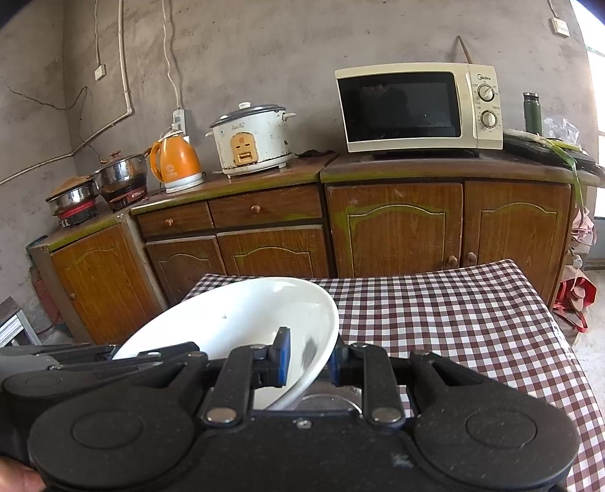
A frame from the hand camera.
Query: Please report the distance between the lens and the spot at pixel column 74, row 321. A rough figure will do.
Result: In camera coordinates, the spot at pixel column 74, row 321 has a depth of 1039mm.
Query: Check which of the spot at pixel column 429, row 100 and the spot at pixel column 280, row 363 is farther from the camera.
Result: Of the two, the spot at pixel column 429, row 100 and the spot at pixel column 280, row 363, the farther is the spot at pixel column 429, row 100.
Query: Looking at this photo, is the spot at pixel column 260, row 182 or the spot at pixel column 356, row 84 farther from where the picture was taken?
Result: Checking the spot at pixel column 260, row 182 against the spot at pixel column 356, row 84, the farther from the camera turns out to be the spot at pixel column 260, row 182.
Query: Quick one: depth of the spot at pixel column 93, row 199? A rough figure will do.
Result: The estimated depth of the spot at pixel column 93, row 199 from the camera is 1114mm.
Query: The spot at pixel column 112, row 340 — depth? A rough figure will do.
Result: The spot at pixel column 112, row 340 has a depth from the camera of 1062mm.
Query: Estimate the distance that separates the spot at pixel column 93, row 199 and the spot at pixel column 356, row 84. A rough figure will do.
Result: The spot at pixel column 356, row 84 lies at a distance from the spot at pixel column 93, row 199 of about 1311mm.
